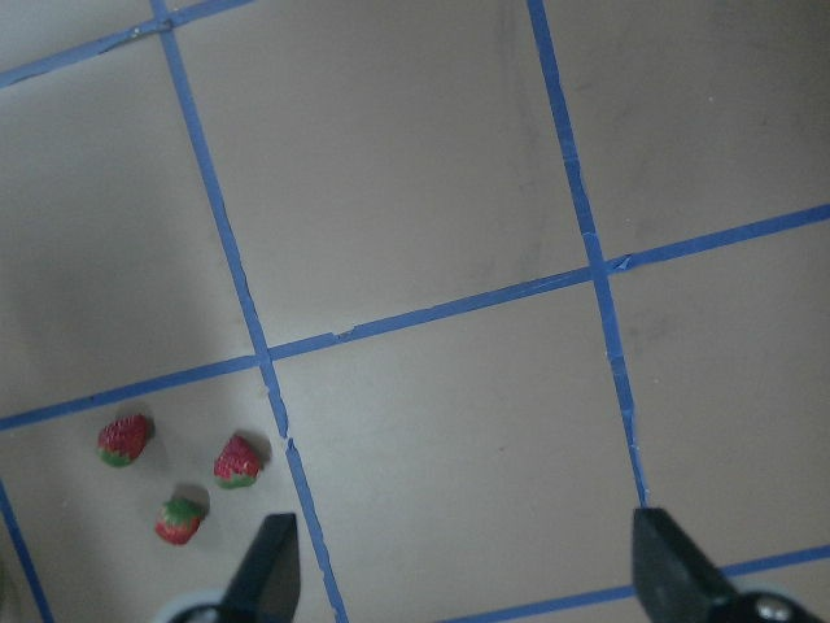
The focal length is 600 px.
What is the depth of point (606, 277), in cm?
41.1
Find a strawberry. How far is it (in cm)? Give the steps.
Pixel: (237, 466)
Endpoints: (223, 487), (251, 446)
Span in the image = √((251 − 223)² + (487 − 446)²) = 50 px
Actual span ≈ 3.3 cm
Distance = focal length × actual span / span in the image = 600 × 3.3 / 50 = 39.6 cm
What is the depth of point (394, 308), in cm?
42.5
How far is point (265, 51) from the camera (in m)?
0.41
